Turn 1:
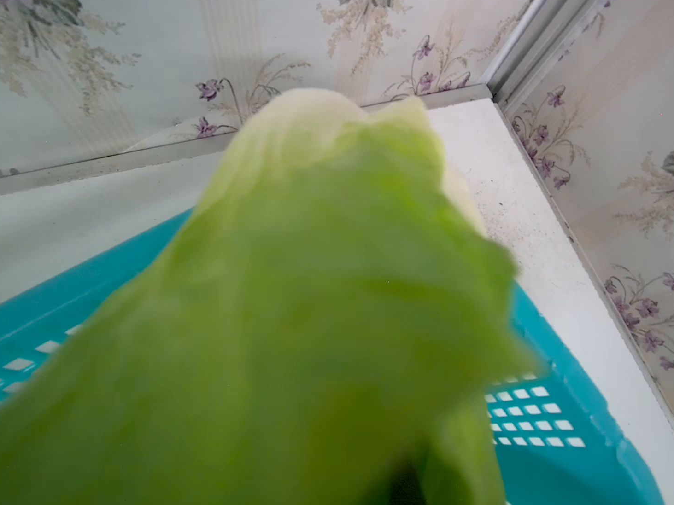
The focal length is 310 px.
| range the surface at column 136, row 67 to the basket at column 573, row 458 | 0.37 m. |
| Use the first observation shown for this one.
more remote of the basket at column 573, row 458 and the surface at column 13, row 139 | The surface at column 13, row 139. |
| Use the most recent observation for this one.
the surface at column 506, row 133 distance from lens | 0.35 m. |
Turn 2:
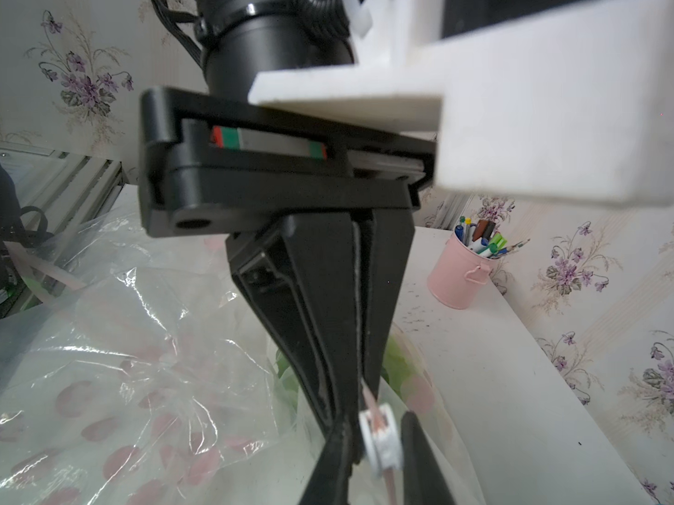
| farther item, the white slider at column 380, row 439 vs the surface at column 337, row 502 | The white slider at column 380, row 439. |
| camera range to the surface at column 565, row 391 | 0.47 m. |
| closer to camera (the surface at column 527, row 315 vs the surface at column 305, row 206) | The surface at column 305, row 206. |
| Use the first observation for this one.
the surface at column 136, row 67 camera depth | 0.24 m. |
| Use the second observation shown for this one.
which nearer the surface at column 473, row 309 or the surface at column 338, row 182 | The surface at column 338, row 182. |
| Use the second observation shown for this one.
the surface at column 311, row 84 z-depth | 0.08 m. |
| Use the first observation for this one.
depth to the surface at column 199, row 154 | 0.29 m. |
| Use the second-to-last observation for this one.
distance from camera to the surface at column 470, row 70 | 0.37 m. |
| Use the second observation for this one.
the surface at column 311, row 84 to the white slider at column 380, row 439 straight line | 0.10 m. |
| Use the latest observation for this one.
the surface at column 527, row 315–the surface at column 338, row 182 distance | 0.65 m. |
